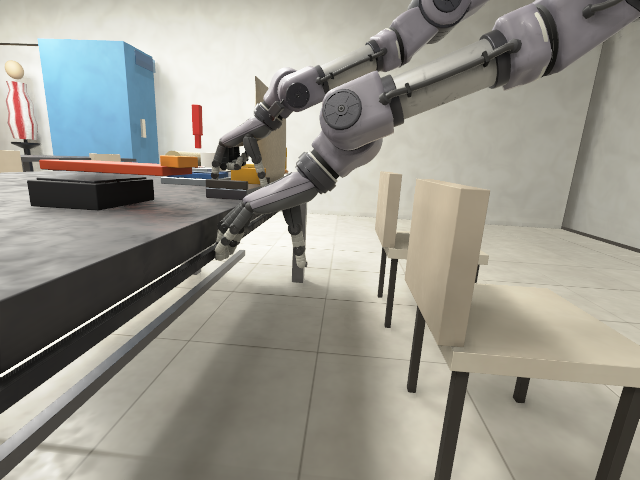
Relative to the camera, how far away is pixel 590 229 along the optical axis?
188.57 inches

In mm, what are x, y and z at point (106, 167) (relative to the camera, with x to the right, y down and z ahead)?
(-328, -112, 503)

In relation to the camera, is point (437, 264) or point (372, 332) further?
point (372, 332)

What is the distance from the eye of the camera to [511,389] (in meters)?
1.296

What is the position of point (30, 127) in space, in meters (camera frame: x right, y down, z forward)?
(-4.533, -1.761, 5.121)

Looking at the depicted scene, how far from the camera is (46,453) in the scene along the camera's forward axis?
92.3 cm

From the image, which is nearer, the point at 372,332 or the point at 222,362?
the point at 222,362

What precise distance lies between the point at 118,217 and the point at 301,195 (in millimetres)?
255

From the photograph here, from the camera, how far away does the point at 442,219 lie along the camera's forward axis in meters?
0.780

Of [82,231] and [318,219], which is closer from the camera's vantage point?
[82,231]

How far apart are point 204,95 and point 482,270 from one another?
4.662m

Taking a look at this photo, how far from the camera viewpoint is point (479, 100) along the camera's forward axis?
15.779 ft

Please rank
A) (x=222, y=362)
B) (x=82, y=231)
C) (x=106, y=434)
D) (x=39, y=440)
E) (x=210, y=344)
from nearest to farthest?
(x=82, y=231)
(x=39, y=440)
(x=106, y=434)
(x=222, y=362)
(x=210, y=344)

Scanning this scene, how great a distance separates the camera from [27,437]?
2.350 ft

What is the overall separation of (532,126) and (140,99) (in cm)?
574.8

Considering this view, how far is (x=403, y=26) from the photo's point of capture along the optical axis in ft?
1.931

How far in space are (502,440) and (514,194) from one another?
4892mm

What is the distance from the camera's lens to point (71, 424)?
1025mm

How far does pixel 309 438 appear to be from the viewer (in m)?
1.018

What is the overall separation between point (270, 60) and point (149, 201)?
16.550 feet

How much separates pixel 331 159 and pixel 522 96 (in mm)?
5586

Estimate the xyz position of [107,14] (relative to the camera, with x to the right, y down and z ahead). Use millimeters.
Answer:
(-3206, -3402, 4935)

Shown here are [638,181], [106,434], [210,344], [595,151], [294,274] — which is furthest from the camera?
[595,151]
